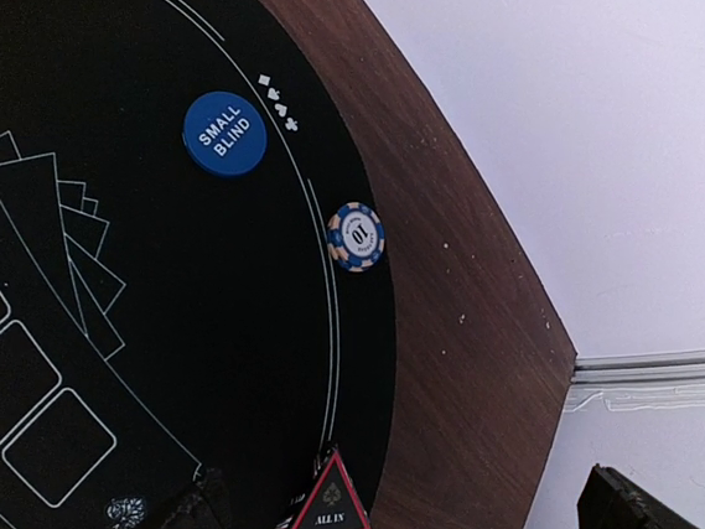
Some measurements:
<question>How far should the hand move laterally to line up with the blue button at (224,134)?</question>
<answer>My estimate is 9.5 centimeters to the left.</answer>
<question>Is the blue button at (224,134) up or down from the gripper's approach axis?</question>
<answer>Go up.</answer>
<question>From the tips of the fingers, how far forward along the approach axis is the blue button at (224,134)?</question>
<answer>That'd be 14.7 centimeters.</answer>
